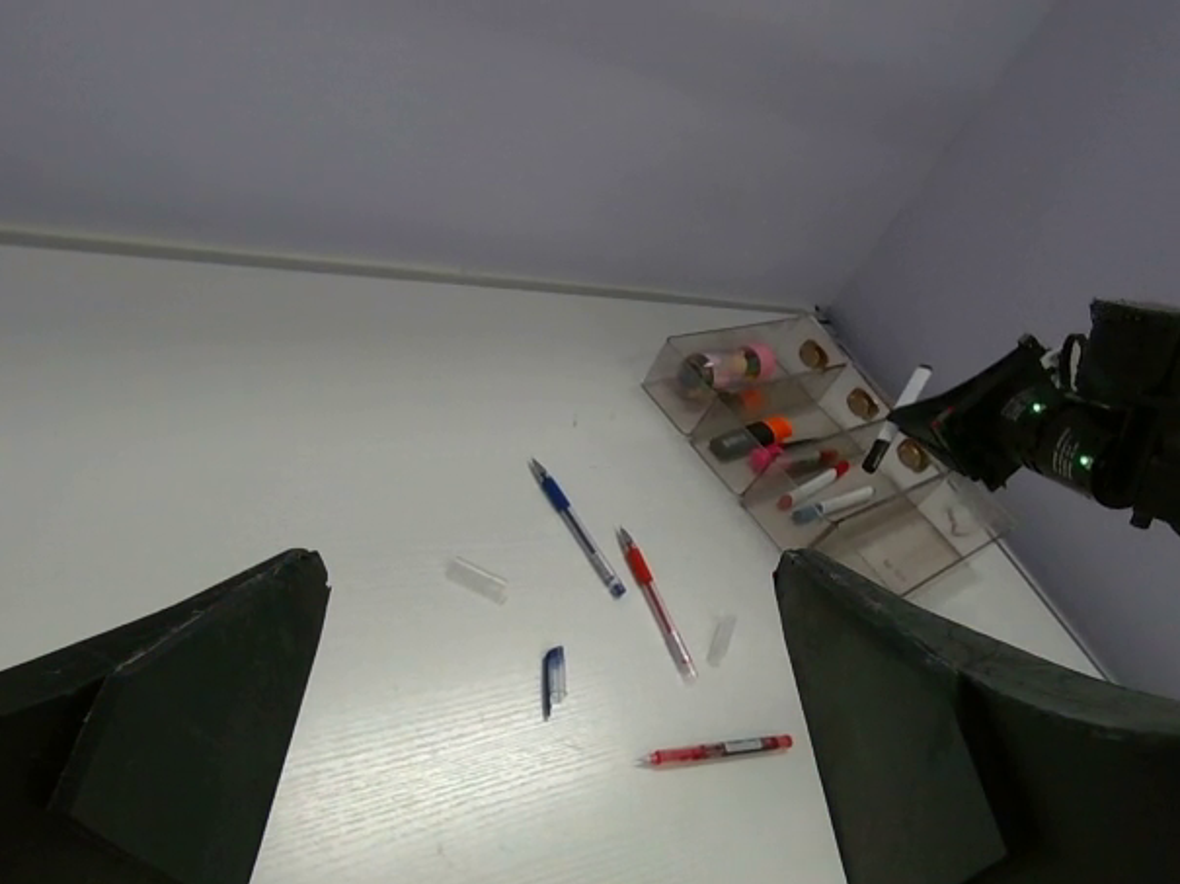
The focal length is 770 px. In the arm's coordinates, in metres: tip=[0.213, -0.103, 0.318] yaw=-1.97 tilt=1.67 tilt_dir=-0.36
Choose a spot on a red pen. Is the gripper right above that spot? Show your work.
Red pen: at (632, 551)
Where the gripper would land: below the image
Gap right in the image ≈ 0.169 m
Gap up in the image ≈ 0.287 m
Image right, in the arm's axes = (cos(yaw), sin(yaw)) = (cos(-1.97), sin(-1.97)) = (-0.389, -0.921)
Image up, in the arm's axes = (-sin(yaw), cos(yaw)) = (0.921, -0.389)
Move = gap right × image right + gap up × image up = 0.169 × (-0.389, -0.921) + 0.287 × (0.921, -0.389) = (0.199, -0.267) m
Goal = tip + move = (0.213, -0.103) + (0.199, -0.267) = (0.412, -0.370) m
Distance to move = √(0.199² + (-0.267)²) = 0.333 m
Lined up (within 0.02 m)? 0.333 ≥ 0.02, so no
